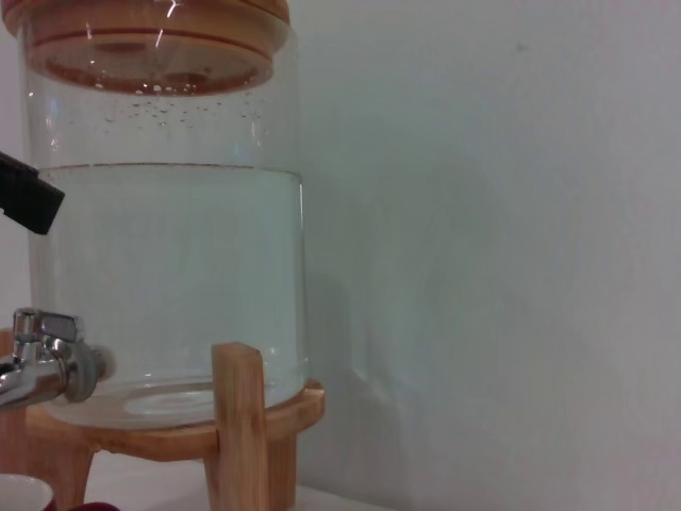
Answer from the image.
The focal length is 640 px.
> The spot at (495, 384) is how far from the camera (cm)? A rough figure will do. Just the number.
42
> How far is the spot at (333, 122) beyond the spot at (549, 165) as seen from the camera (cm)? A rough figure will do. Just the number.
8
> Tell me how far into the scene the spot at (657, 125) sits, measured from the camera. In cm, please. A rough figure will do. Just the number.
36
